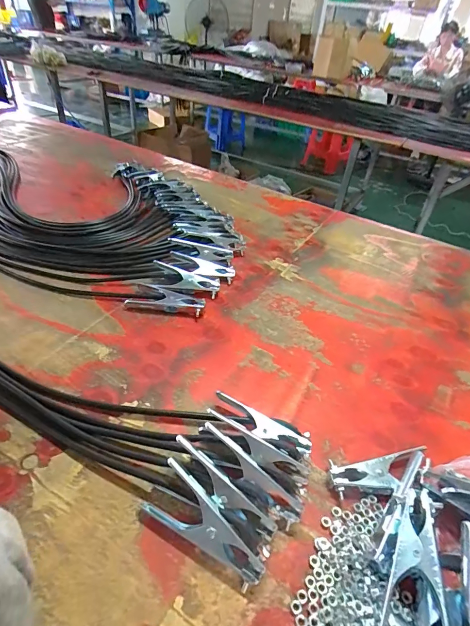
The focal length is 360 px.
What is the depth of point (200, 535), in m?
0.337
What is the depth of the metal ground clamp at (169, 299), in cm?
64.7
